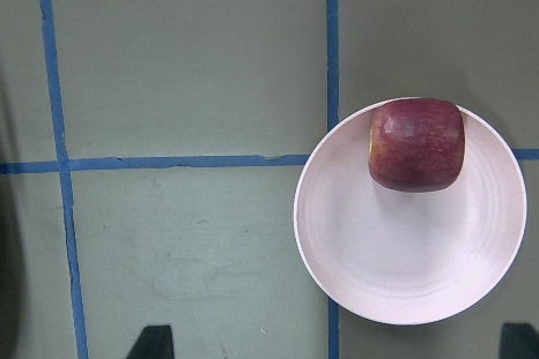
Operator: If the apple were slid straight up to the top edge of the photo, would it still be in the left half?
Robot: no
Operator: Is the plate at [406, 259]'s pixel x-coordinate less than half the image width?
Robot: no
